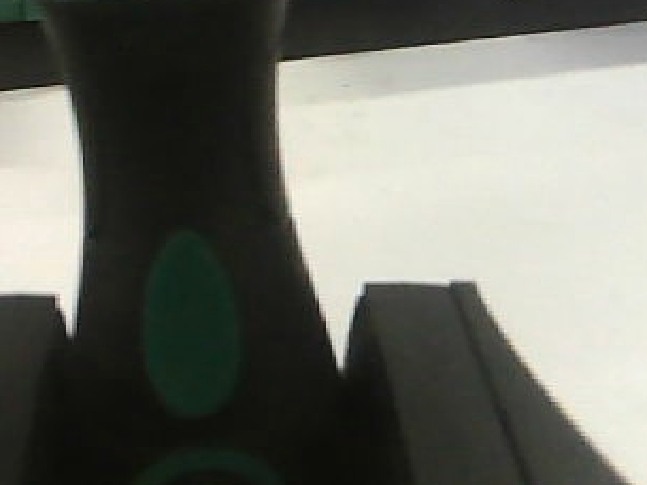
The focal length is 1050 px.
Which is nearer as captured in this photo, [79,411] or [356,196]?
[79,411]

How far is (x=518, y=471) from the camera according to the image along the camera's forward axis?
0.09 metres

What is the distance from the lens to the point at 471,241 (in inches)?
28.49

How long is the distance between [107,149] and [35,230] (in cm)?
63.6

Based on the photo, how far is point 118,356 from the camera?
0.10 metres

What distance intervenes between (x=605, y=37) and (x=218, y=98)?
0.87 metres

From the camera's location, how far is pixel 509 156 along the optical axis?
2.594ft

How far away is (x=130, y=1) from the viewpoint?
0.293 ft

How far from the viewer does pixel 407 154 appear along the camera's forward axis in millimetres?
785

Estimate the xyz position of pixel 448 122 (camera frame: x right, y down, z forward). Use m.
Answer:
(0.095, -0.092, 0.816)

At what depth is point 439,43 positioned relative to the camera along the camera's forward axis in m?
0.90

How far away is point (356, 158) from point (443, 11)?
0.20 meters

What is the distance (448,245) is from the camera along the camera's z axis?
71.9 cm

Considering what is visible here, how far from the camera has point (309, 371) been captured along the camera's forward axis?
105 mm

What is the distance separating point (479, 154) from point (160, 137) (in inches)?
27.81

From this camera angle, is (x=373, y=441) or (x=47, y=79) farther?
(x=47, y=79)

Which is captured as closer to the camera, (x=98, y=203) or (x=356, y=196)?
(x=98, y=203)

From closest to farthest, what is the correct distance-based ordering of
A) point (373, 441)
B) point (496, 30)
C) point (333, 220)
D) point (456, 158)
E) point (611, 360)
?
point (373, 441)
point (611, 360)
point (333, 220)
point (456, 158)
point (496, 30)

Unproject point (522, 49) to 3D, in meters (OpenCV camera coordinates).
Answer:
(0.167, -0.162, 0.894)

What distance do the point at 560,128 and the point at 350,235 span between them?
0.20m

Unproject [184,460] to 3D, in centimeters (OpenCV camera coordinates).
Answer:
(-1.3, 2.0, 10.0)

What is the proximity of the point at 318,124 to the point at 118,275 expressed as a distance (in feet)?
2.34

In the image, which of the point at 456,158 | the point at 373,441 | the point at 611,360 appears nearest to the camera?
the point at 373,441
